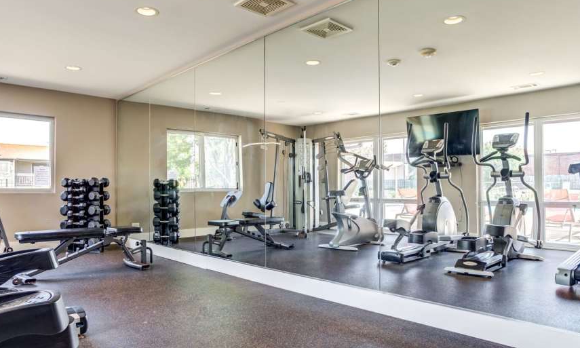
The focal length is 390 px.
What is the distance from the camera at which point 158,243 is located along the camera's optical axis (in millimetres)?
6126

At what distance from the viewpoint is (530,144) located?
8.34 feet

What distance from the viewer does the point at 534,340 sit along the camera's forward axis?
2.38 m

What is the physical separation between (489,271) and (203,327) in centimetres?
223

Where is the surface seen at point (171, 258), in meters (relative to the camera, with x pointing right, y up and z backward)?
(-1.73, -1.24, -5.65)

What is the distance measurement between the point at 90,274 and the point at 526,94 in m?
4.67

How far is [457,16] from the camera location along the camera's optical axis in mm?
3005

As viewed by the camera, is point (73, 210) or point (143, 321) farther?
point (73, 210)

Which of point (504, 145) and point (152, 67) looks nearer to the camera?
point (504, 145)

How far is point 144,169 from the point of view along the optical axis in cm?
653

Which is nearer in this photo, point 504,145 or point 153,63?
point 504,145

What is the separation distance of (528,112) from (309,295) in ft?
7.55

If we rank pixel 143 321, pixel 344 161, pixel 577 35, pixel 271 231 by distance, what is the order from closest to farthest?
pixel 577 35 < pixel 143 321 < pixel 344 161 < pixel 271 231

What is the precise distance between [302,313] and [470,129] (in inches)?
74.6

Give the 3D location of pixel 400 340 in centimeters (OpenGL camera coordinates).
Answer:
(72, -110, -258)

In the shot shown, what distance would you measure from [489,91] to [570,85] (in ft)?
1.54

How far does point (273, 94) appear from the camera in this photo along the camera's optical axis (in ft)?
14.2

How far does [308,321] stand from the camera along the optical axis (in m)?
2.96

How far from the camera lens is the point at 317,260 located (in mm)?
3885

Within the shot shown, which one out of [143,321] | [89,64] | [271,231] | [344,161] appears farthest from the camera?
[89,64]

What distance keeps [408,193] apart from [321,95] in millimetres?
1356

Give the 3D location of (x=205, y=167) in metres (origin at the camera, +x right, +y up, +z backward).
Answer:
(-1.13, 0.09, -5.22)

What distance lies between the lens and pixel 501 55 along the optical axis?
2.71 metres
